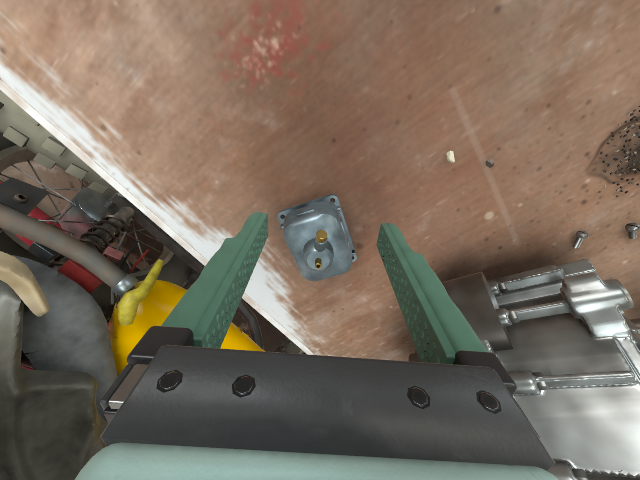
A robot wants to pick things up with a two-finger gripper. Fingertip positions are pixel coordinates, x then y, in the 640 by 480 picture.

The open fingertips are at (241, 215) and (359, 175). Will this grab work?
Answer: No

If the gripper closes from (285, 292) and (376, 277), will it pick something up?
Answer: No

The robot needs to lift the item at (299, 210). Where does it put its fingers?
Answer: [[280, 252], [361, 227]]

